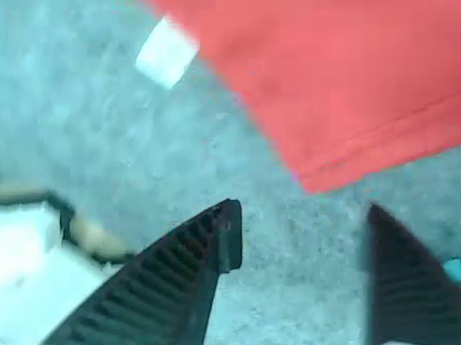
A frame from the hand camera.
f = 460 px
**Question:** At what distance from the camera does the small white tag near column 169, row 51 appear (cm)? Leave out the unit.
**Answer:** 17.0

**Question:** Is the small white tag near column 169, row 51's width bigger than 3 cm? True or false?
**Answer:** false

